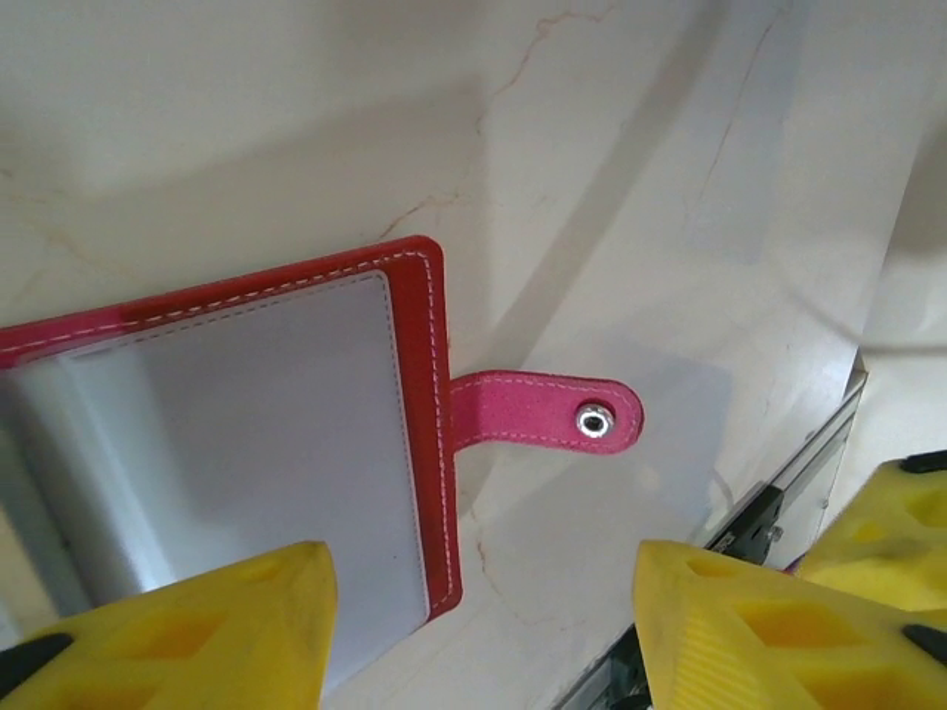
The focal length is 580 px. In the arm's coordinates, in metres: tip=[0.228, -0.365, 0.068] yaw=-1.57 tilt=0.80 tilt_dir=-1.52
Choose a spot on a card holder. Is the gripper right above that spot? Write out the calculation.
Card holder: at (204, 428)
Where the gripper would land: (338, 468)
Error right in the image: about -0.023 m
Error up in the image: about 0.018 m
Image right, in the arm's axes = (cos(yaw), sin(yaw)) = (cos(-1.57), sin(-1.57)) = (0.001, -1.000)
Image up, in the arm's axes = (-sin(yaw), cos(yaw)) = (1.000, 0.001)
Move = error right * image right + error up * image up = -0.023 * (0.001, -1.000) + 0.018 * (1.000, 0.001) = (0.018, 0.023) m
Goal = tip + move = (0.228, -0.365) + (0.018, 0.023) = (0.246, -0.342) m
Length of the move = sqrt(0.018^2 + 0.023^2) = 0.029 m
Lined up (within 0.02 m)? 0.029 >= 0.02, so no
